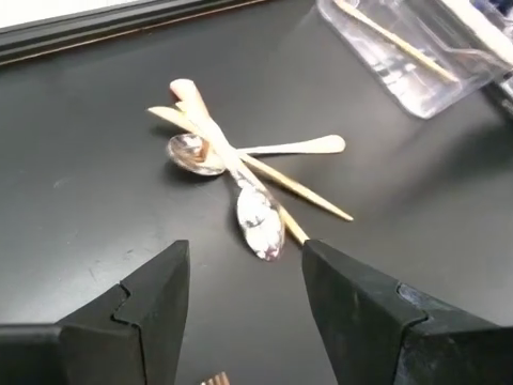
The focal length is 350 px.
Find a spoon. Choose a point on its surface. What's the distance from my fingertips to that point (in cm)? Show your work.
Where the fingertips would meet: pixel (248, 256), depth ≈ 11.0 cm
Spoon: pixel (261, 224), depth ≈ 30.5 cm
Ahead = object depth - fingertip depth = 30.5 - 11.0 = 19.5 cm
Right of the fingertips ≈ 3.0 cm
Down from the fingertips ≈ 0.6 cm
Distance = sqrt(ahead^2 + right^2 + down^2) = sqrt(19.5^2 + 3.0^2 + 0.6^2) = 19.7 cm
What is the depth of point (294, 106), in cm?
39.2
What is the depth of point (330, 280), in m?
0.09
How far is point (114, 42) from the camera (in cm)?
35.6
